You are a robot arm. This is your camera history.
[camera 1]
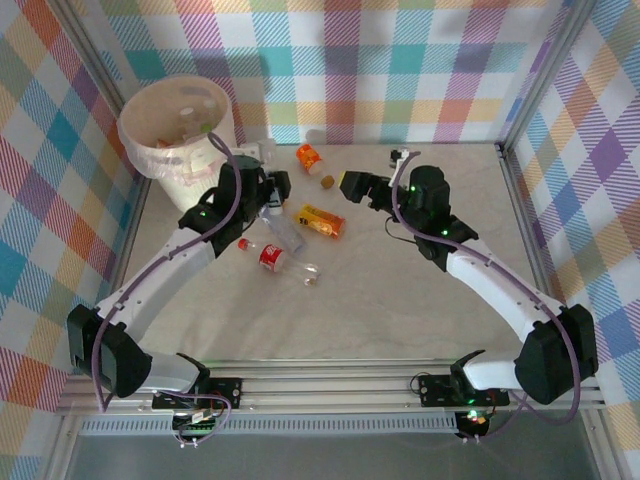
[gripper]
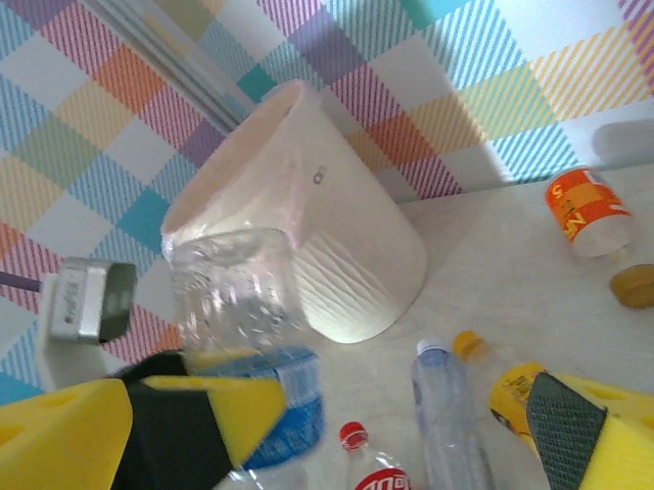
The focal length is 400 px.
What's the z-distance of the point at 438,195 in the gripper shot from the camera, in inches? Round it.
27
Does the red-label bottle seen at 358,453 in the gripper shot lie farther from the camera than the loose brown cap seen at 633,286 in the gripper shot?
Yes
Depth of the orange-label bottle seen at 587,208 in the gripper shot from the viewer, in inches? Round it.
15
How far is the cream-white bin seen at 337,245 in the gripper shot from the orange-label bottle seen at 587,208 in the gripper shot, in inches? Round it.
10
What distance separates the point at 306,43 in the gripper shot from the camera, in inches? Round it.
22
